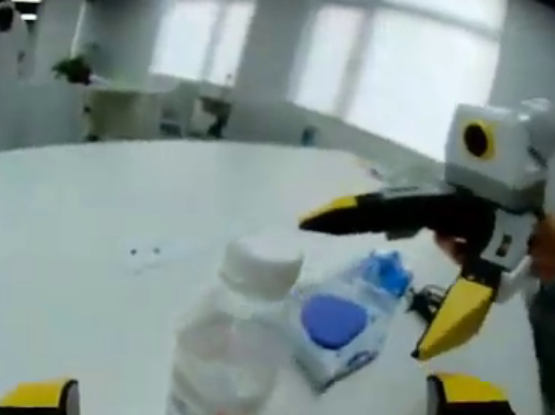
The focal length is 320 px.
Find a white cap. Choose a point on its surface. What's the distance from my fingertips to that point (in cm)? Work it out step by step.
Where the fingertips would meet: at (238, 370), depth: about 12.4 cm
White cap: at (262, 265), depth: about 12.6 cm
Forward = object depth - fingertip depth = 12.6 - 12.4 = 0.2 cm
Right of the fingertips: about 0.9 cm
Down from the fingertips: about -4.3 cm
Total distance = sqrt(forward^2 + right^2 + down^2) = sqrt(0.2^2 + 0.9^2 + (-4.3)^2) = 4.4 cm
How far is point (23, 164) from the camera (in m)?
0.59
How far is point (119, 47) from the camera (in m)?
4.20
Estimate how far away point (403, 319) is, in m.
0.43
